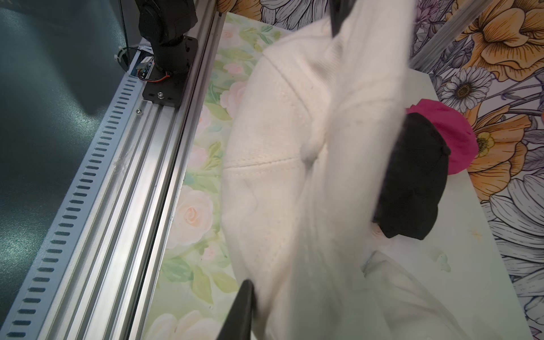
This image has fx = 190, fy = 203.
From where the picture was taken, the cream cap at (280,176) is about 0.103 metres away.
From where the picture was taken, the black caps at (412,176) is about 0.298 metres away.
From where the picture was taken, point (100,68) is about 0.382 metres away.
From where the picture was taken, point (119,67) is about 0.394 metres away.
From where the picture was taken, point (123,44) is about 0.420 metres away.
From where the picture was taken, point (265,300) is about 0.079 metres away.
